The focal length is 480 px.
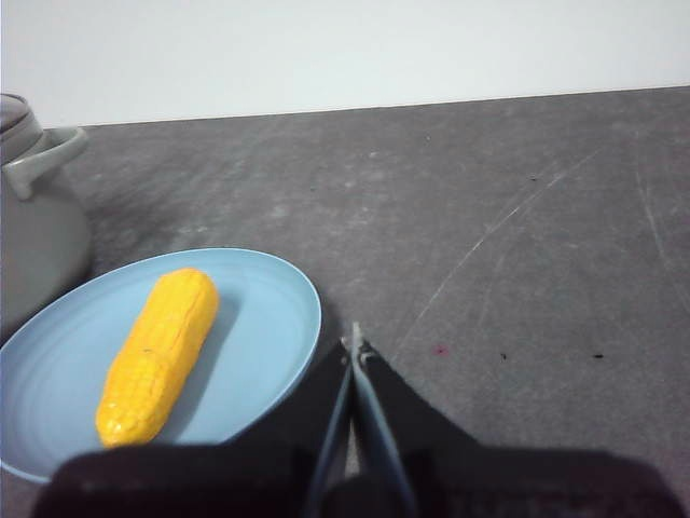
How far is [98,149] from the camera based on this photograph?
2.334 ft

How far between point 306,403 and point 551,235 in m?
0.347

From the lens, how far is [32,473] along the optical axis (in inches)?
9.14

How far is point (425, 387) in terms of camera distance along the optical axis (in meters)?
0.275

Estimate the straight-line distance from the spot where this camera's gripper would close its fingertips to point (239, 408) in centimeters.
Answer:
16.1

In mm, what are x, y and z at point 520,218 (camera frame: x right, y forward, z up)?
(143, 419, 33)

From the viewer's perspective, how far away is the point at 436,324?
0.318 m

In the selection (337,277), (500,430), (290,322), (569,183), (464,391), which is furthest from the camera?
(569,183)

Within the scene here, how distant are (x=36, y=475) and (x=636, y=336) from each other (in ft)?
1.083

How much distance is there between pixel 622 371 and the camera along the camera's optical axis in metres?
0.270

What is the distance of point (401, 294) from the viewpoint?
1.146 feet

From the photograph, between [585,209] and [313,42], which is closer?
[585,209]

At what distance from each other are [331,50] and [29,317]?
0.546m

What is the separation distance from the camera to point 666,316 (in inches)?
11.83

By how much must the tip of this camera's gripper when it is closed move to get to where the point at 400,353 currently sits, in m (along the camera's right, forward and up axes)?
(0.029, 0.166, -0.033)

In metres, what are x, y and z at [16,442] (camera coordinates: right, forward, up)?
(-0.176, 0.253, -0.097)

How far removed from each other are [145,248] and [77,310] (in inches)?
4.38

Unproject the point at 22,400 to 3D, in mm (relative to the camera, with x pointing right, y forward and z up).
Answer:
(-193, 284, -84)

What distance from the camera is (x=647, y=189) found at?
0.437 m

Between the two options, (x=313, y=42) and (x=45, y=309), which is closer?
(x=45, y=309)

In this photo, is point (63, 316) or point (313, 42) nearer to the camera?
point (63, 316)

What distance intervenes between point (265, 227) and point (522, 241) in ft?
0.749

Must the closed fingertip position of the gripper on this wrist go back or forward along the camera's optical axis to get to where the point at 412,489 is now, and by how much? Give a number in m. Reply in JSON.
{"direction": "back", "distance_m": 0.066}

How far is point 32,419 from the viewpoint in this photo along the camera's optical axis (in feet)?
0.898

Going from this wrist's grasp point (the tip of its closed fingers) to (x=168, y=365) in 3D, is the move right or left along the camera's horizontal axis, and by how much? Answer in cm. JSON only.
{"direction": "left", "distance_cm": 10.0}

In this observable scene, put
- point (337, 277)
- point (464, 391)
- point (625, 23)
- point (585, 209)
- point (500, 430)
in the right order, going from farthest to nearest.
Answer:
point (625, 23), point (585, 209), point (337, 277), point (464, 391), point (500, 430)

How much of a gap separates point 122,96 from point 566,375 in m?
0.789
